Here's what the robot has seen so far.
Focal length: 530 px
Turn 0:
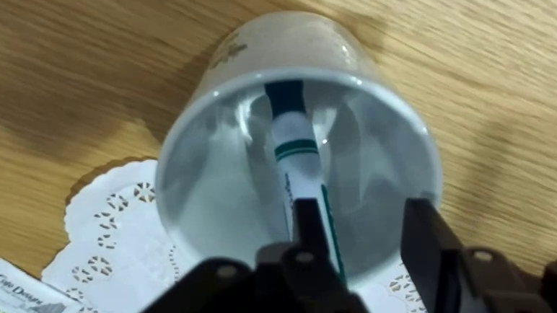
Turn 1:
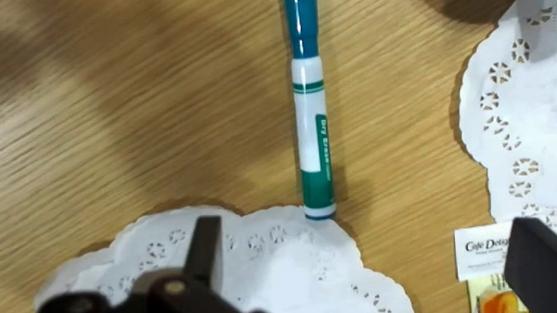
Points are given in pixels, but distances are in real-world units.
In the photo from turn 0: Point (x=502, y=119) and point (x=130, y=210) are 196 millimeters apart.
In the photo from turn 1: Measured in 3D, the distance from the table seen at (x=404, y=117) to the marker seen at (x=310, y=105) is 59 millimeters.
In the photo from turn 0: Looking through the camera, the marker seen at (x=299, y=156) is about 197 millimeters away.
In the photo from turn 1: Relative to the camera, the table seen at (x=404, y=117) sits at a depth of 310 millimeters.
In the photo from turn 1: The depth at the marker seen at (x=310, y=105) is 290 millimeters.
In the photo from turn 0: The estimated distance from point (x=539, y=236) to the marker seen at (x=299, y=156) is 183 millimeters.
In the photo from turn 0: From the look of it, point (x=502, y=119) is 264 millimeters from the camera.
